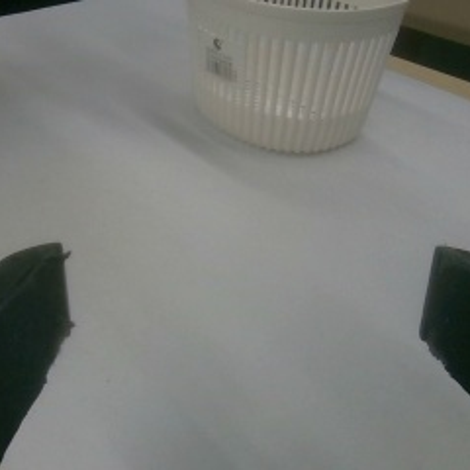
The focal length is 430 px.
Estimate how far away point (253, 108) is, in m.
0.30
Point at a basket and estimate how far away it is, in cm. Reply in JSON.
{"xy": [290, 53], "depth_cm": 26.7}
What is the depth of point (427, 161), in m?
0.32
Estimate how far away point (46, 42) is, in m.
0.45
